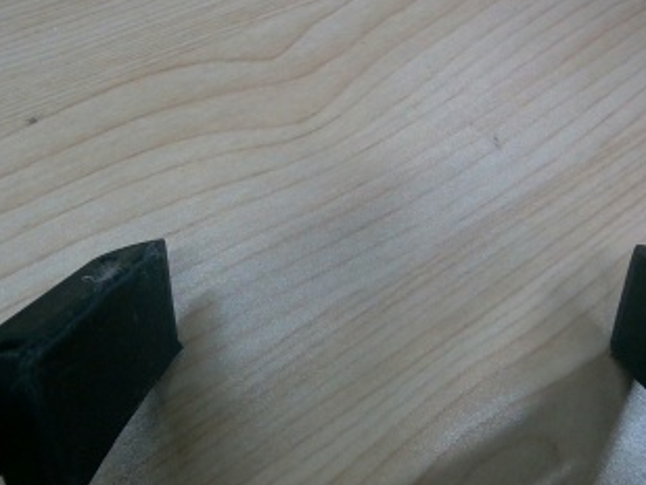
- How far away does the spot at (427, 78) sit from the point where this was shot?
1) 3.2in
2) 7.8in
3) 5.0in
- 3
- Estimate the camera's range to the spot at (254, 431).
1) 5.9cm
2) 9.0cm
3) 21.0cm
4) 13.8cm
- 2
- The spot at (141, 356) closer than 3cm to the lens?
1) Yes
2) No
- 2
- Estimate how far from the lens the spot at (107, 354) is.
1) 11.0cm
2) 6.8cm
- 2
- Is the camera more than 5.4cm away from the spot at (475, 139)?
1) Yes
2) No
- 1
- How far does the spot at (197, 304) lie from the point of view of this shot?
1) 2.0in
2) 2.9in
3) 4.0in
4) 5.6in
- 3
